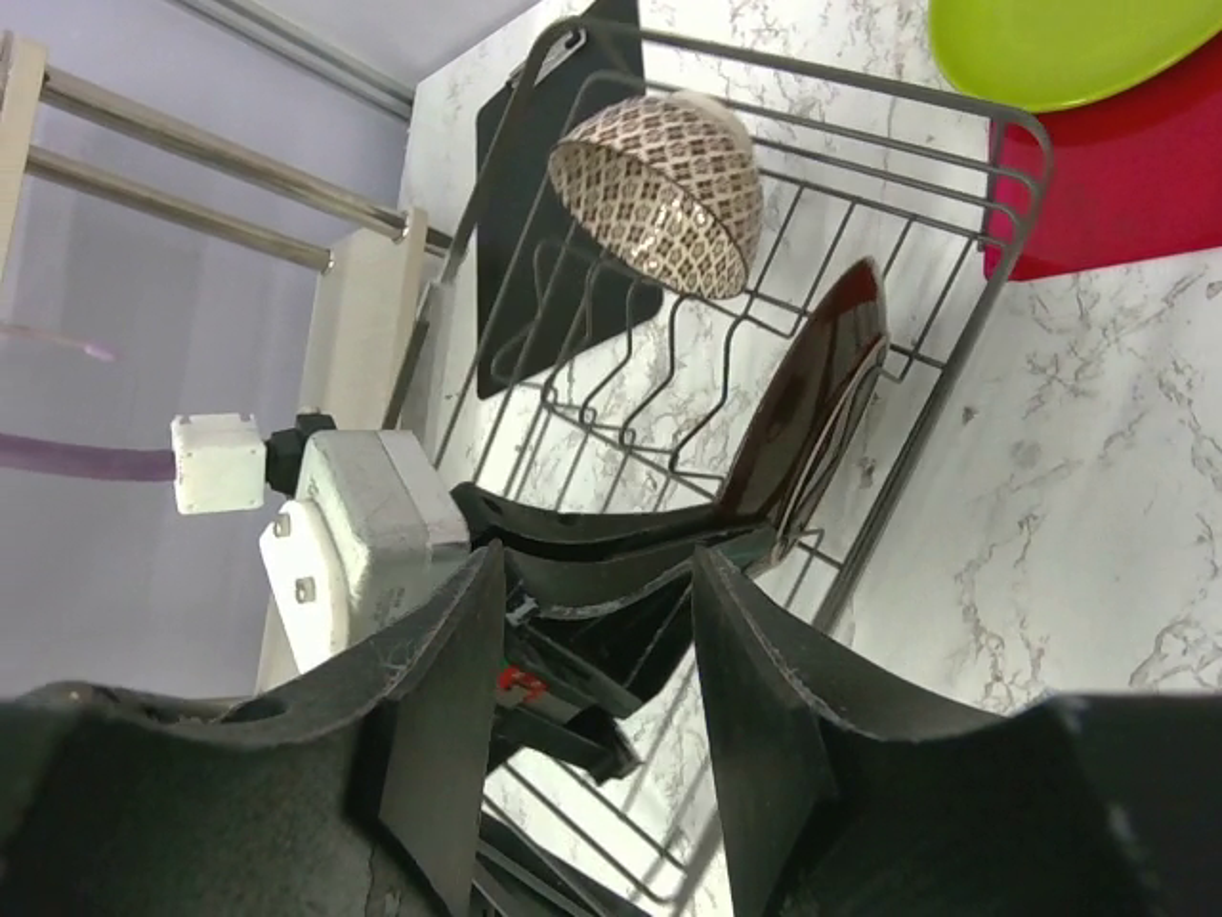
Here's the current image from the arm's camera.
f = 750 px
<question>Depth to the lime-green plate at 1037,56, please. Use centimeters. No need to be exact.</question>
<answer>Approximately 35 cm.</answer>
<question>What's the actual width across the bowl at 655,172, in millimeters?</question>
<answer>Approximately 101 mm.</answer>
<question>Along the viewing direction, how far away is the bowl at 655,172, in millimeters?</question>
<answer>Approximately 333 mm.</answer>
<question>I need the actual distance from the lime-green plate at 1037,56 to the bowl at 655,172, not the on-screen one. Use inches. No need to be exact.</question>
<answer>Approximately 8 in.</answer>
